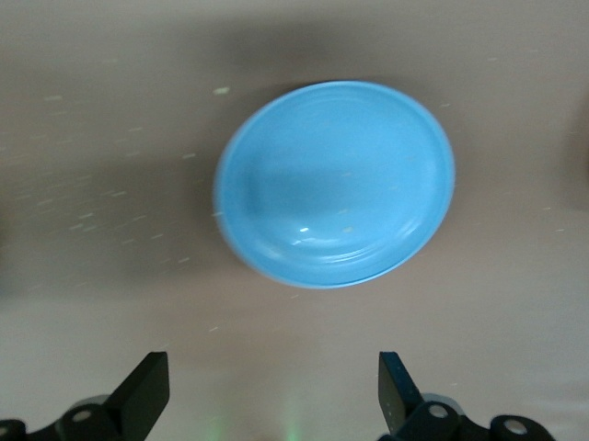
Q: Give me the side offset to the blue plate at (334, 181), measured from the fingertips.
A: 1.7 inches to the right
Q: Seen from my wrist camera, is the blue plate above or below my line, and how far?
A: 3.4 inches up
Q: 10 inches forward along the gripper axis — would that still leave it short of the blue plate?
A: no
